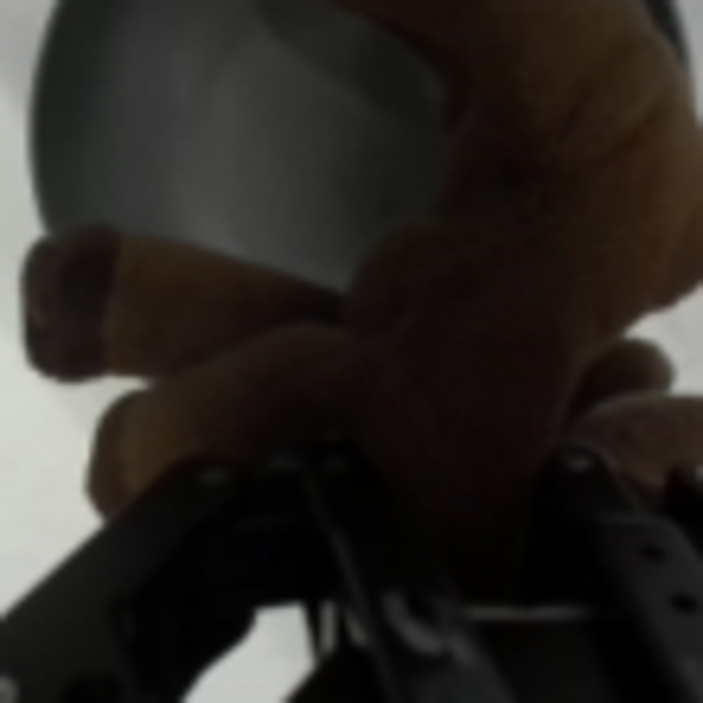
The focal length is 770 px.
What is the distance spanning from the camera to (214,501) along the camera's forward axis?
0.351 ft

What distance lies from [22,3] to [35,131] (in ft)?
0.242

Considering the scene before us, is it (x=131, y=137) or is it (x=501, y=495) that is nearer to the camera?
(x=501, y=495)

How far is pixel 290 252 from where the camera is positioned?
10.72 inches

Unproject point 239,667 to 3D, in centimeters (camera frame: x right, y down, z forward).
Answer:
(-5.0, 14.0, 34.7)

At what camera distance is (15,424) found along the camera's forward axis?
11.72 inches

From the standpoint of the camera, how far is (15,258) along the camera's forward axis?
0.894 feet

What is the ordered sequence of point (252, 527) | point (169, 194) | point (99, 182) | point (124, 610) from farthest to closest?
1. point (169, 194)
2. point (99, 182)
3. point (252, 527)
4. point (124, 610)

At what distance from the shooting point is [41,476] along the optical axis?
0.307m

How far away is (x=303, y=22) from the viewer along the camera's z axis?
243 mm

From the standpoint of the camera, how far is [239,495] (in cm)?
11.0

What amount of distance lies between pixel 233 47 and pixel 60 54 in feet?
0.209

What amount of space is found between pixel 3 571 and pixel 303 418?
258mm

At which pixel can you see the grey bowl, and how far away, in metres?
[226, 111], 0.251 metres

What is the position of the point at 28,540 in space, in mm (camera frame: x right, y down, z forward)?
(-135, 79, 318)

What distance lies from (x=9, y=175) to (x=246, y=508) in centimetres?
20.2

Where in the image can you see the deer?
(501, 258)

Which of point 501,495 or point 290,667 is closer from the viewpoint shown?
point 501,495

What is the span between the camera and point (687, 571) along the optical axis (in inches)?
3.65
